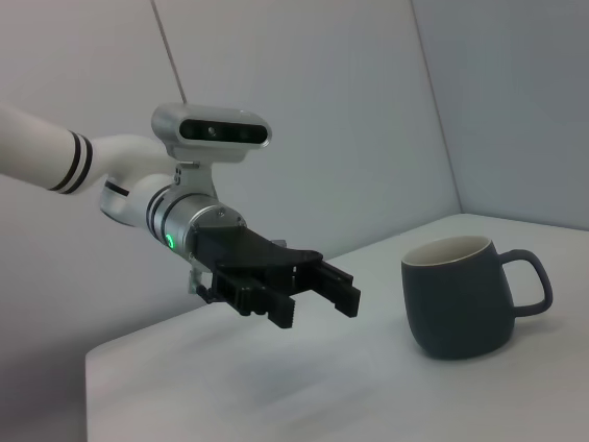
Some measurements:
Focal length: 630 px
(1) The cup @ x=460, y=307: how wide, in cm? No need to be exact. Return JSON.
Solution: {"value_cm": 13}
